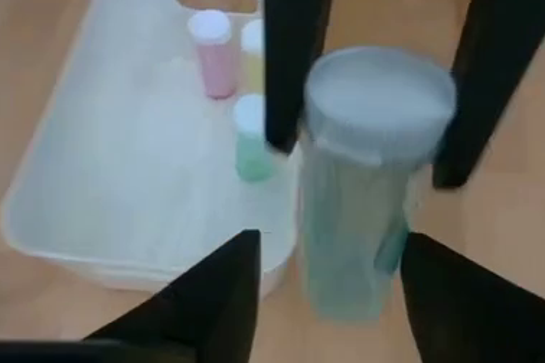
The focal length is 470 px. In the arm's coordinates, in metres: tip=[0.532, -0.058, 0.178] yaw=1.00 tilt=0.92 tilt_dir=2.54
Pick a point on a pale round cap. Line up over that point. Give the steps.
Pale round cap: at (381, 97)
Where the gripper would land: (333, 256)
Error right in the picture ≈ 0.004 m
Error up in the picture ≈ 0.012 m
Picture right, in the arm's axes = (cos(yaw), sin(yaw)) = (cos(1.00), sin(1.00)) = (0.540, 0.841)
Picture up, in the arm's axes = (-sin(yaw), cos(yaw)) = (-0.841, 0.540)
Move = error right × picture right + error up × picture up = 0.004 × (0.540, 0.841) + 0.012 × (-0.841, 0.540) = (-0.008, 0.010) m
Target = tip + move = (0.532, -0.058) + (-0.008, 0.010) = (0.524, -0.048) m
Length of the move = √((-0.008)² + 0.010²) = 0.013 m
Lined up already (within 0.02 m)? 0.013 < 0.02, so yes
